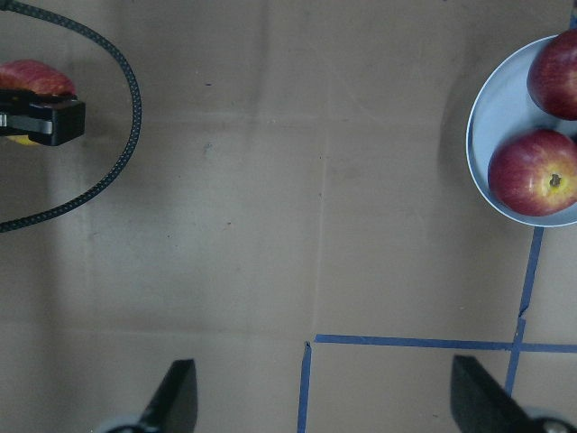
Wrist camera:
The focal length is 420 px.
Query: The apple seen at 534,166: how do the jaws need to move on all three axes to get there?
(1) right: 19.5 cm, then down: 8.1 cm, then forward: 20.9 cm (2) left: 19.5 cm, then up: 8.1 cm, then forward: 20.9 cm (3) left: 19.5 cm, then down: 8.1 cm, then forward: 20.9 cm (4) right: 19.5 cm, then up: 8.1 cm, then forward: 20.9 cm
Result: 4
